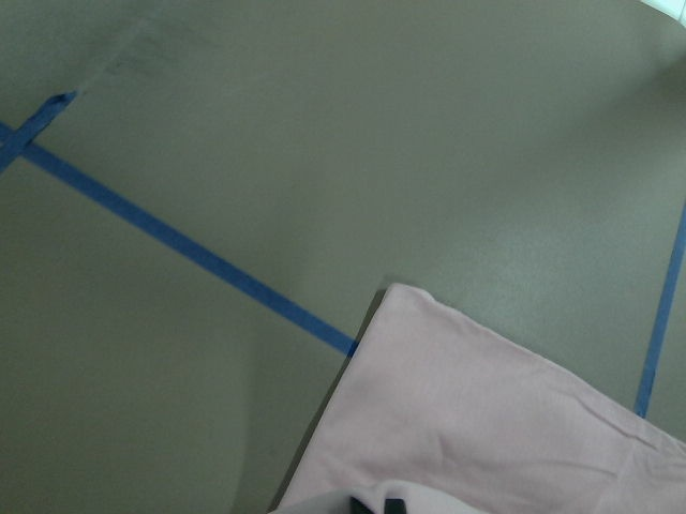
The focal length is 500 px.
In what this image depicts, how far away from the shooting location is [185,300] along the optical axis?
264mm

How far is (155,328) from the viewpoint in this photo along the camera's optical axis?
256mm

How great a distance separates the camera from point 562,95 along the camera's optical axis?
38.1 cm

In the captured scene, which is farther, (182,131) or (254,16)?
(254,16)

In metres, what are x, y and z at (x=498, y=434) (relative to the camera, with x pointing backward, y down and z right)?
(-0.287, 0.101, 0.090)

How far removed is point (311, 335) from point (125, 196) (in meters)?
0.127

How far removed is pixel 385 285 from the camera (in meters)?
0.296

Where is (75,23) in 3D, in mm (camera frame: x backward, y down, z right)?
(-294, -141, -159)

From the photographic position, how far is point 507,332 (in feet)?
1.014

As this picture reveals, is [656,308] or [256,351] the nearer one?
[256,351]

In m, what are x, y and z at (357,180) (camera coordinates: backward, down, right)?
(-0.313, -0.050, 0.009)

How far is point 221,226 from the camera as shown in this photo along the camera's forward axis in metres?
0.282

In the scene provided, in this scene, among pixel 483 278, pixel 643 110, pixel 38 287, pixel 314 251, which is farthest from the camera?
pixel 643 110

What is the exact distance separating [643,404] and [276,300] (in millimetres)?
246

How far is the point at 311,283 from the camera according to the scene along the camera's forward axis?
285 mm

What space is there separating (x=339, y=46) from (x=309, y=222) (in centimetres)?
13.2

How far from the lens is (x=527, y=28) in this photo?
0.393 metres

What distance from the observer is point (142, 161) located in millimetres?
281

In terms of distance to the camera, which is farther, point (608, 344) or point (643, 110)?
point (643, 110)

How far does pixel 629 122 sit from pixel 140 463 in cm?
41.2

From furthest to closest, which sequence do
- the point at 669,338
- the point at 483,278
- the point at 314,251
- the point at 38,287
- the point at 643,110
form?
the point at 643,110, the point at 669,338, the point at 483,278, the point at 314,251, the point at 38,287

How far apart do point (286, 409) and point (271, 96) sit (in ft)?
0.623

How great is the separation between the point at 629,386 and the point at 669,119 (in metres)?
0.229
